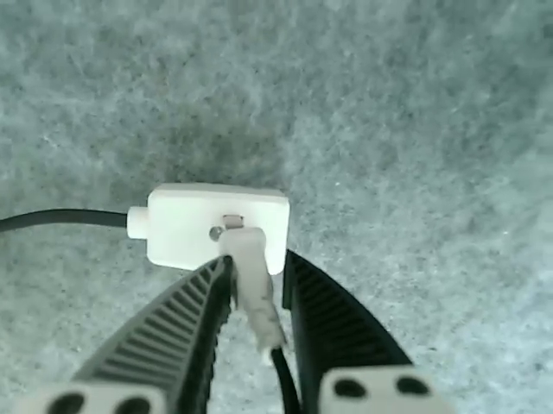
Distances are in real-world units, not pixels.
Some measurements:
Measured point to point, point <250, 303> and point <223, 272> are 1.3 cm apart.
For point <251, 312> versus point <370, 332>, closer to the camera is point <370, 332>.
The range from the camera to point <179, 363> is 8.4 cm.
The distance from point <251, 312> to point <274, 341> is 1.4 cm.
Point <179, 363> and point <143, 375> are 0.8 cm apart.
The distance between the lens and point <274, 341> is 10.5 cm.
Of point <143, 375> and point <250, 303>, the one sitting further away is point <250, 303>.
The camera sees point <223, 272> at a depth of 12.2 cm.
